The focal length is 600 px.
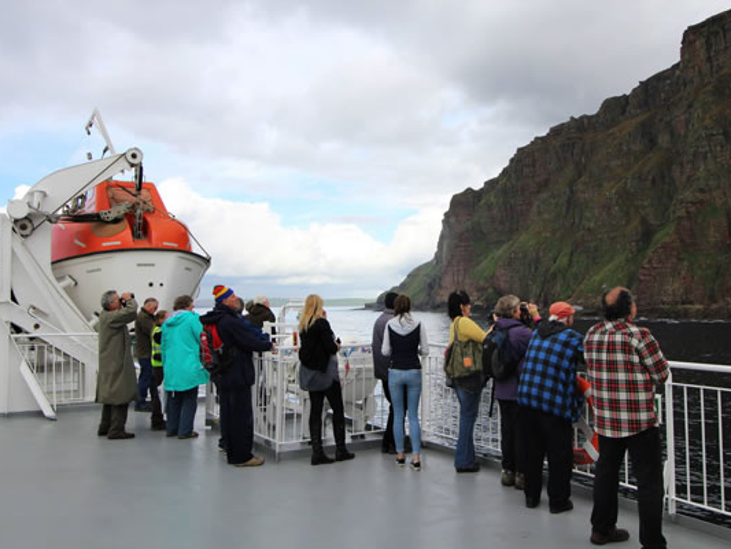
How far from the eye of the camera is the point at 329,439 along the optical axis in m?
6.49

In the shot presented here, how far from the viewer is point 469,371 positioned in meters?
5.23

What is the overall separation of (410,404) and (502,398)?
0.97 m

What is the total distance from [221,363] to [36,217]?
5.00m

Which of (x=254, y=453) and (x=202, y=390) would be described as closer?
(x=254, y=453)

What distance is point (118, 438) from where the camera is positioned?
6.94 meters

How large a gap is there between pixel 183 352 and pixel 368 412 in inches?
85.9

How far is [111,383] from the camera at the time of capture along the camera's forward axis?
6.76 metres

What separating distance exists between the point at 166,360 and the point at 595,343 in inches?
188

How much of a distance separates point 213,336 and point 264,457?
1.37 m

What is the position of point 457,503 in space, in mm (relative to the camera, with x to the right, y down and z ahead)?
(722, 1790, 4650)

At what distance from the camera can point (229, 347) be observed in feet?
18.6

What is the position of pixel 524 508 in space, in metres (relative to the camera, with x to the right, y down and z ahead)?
(1.22, 1.79, 4.52)

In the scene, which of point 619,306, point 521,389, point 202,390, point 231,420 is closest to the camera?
point 619,306

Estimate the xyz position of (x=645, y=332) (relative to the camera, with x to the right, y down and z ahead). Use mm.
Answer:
(1729, 360, 3633)

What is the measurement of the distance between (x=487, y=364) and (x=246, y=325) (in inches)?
90.0

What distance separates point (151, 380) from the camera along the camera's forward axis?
797 centimetres

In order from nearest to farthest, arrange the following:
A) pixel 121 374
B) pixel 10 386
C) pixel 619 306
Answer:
pixel 619 306 → pixel 121 374 → pixel 10 386

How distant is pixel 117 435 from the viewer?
6934 mm

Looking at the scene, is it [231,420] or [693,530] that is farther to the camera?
[231,420]

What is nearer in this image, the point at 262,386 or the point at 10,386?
the point at 262,386

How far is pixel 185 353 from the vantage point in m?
6.65

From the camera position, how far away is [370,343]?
6.84 meters
